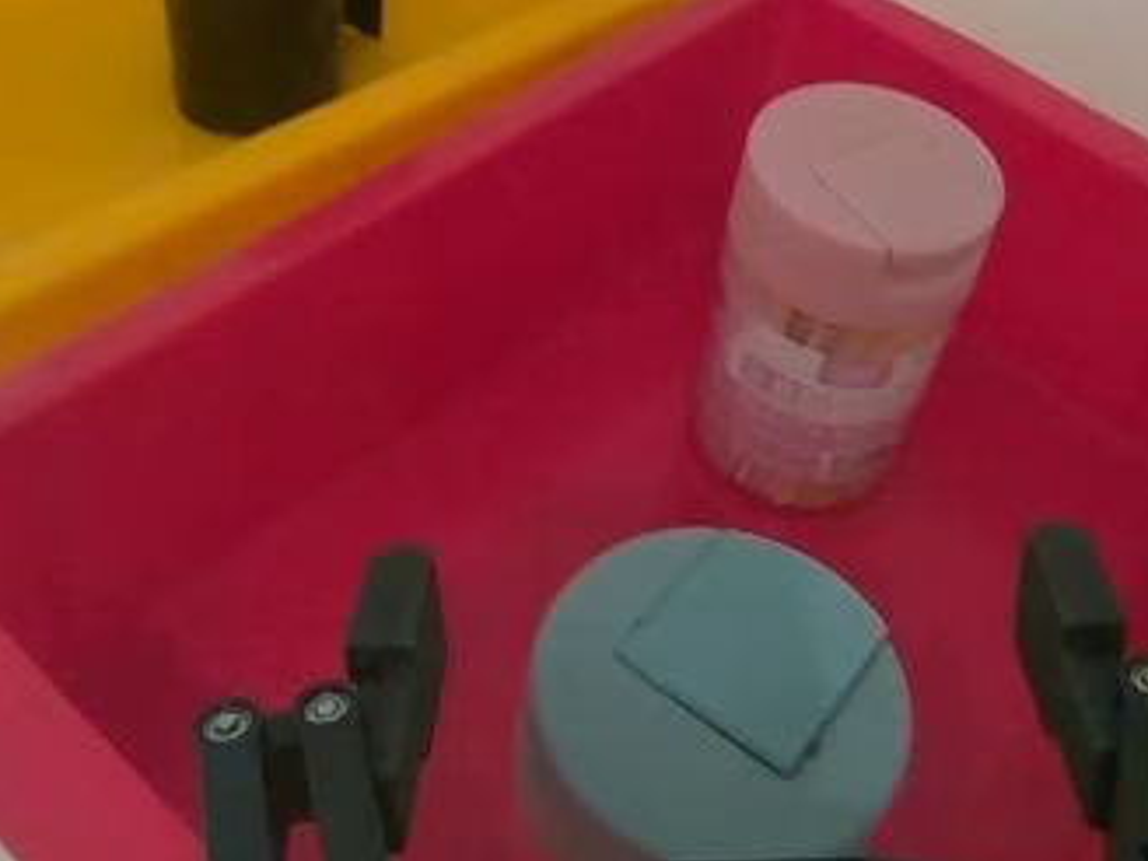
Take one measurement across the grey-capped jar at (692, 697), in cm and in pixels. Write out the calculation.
Actual span ≈ 4.9 cm
Endpoints: (529, 709), (909, 682)
Span in the image = sqrt((909 - 529)^2 + (709 - 682)^2) = 381 px
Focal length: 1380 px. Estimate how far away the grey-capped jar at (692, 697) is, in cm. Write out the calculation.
Distance from the camera = focal length * actual span / span in the image = 1380 * 4.9 / 381 = 17.7 cm
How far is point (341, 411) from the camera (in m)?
0.272
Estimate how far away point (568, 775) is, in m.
0.166
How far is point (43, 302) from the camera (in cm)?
22.6
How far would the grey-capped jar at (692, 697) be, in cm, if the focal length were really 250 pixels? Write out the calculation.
Distance from the camera = focal length * actual span / span in the image = 250 * 4.9 / 381 = 3.2 cm
